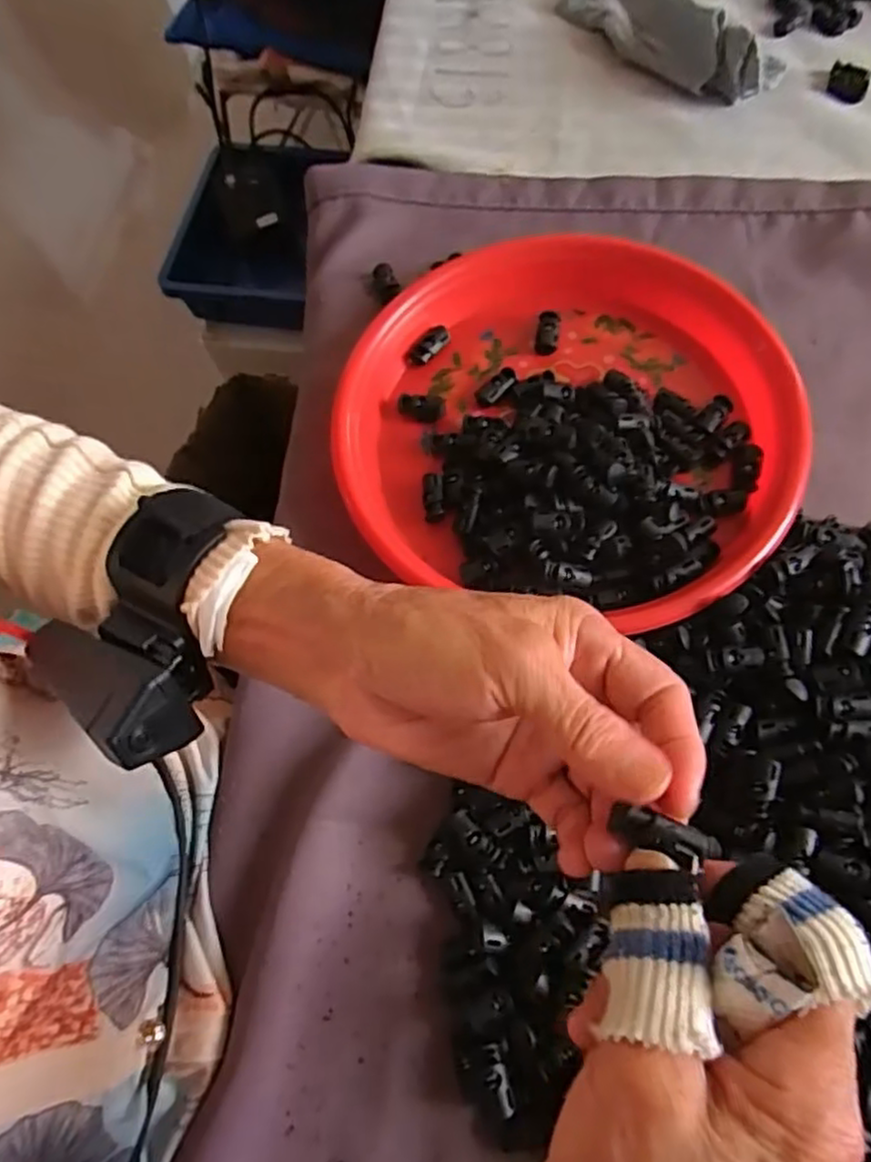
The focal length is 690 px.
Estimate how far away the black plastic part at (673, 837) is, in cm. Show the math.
Opposite edges: (608, 820), (724, 857)
Actual span ≈ 3.4 cm
Apparent span = √((724 - 608)² + (857 - 820)²) = 122 px
Distance from the camera = focal length × actual span / apparent span = 690 × 3.4 / 122 = 19.2 cm
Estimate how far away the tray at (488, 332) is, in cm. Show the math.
Opposite edges: (330, 434), (812, 434)
Actual span ≈ 27.1 cm
Apparent span = 812 - 330 = 482 px
Distance from the camera = focal length × actual span / apparent span = 690 × 27.1 / 482 = 38.8 cm
